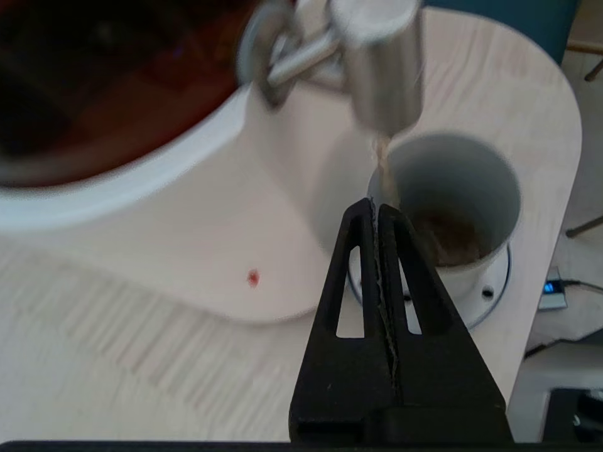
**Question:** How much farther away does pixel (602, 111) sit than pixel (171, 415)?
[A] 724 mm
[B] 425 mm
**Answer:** [A] 724 mm

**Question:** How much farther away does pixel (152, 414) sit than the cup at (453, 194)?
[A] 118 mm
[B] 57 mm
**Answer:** [A] 118 mm

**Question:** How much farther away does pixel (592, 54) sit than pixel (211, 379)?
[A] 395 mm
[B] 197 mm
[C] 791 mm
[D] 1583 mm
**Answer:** [C] 791 mm

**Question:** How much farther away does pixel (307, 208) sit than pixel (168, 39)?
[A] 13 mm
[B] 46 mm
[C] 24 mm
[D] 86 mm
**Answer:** [D] 86 mm

